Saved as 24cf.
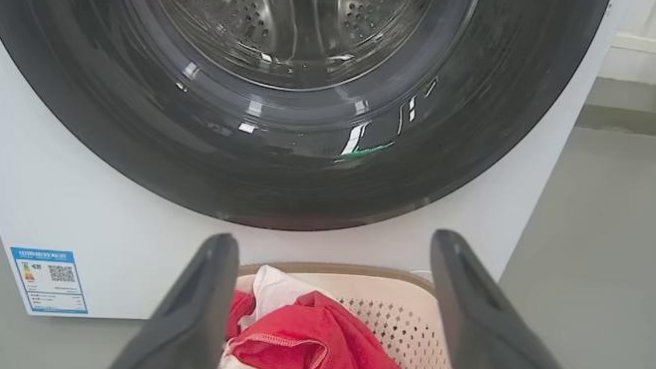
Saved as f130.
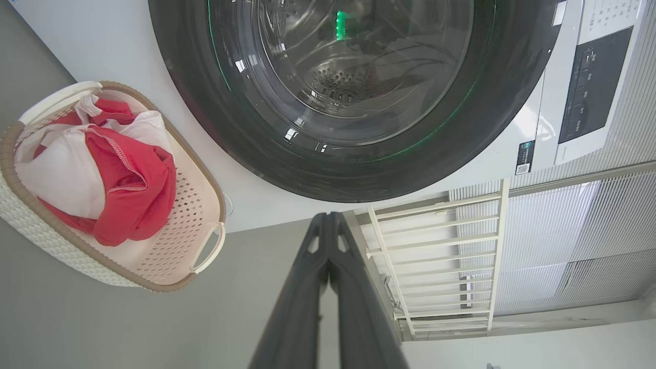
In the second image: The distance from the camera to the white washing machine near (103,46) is 381 millimetres.
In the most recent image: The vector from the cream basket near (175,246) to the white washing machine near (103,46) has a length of 363 millimetres.
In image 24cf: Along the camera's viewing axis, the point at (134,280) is 624 millimetres out.
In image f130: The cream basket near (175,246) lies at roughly 489 millimetres from the camera.
